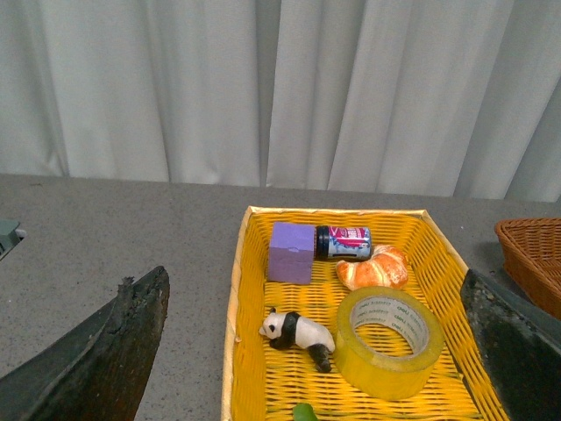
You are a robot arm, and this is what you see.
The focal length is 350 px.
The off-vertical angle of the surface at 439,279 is 25°.
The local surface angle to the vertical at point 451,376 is 88°.
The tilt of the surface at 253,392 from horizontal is 64°.
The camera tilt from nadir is 57°.
